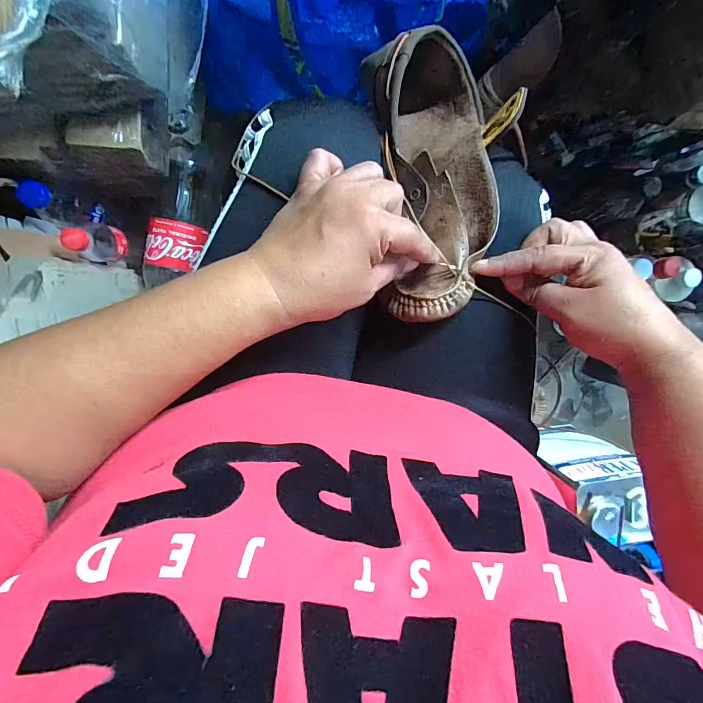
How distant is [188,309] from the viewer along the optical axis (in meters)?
0.213

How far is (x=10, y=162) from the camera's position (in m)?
0.475

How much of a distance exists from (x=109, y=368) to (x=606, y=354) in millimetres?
301

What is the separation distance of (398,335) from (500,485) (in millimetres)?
165

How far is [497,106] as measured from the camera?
550mm

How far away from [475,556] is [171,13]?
0.643 meters

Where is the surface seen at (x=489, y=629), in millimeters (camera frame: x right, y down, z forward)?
(47, 95, 135)

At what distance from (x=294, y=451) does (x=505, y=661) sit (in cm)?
10.8

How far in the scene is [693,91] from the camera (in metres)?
0.406

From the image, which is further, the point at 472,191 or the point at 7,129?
the point at 7,129

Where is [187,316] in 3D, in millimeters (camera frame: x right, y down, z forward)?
(-88, -19, 212)

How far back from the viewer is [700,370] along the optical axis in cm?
23.7

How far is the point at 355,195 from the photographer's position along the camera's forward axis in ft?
0.762

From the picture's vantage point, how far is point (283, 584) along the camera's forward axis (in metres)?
0.127

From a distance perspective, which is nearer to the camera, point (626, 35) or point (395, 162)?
point (395, 162)

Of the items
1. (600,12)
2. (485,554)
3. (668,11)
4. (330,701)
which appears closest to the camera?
(330,701)

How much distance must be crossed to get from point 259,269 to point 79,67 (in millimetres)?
357

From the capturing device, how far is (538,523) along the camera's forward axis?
0.170 m

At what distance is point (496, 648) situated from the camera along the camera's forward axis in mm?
131

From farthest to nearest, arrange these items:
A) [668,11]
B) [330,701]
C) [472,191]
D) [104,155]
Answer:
[104,155]
[668,11]
[472,191]
[330,701]

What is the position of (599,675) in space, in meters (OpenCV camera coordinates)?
(0.081, 0.105, 0.127)

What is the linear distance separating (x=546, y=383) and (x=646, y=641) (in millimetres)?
721

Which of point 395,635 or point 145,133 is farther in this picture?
point 145,133
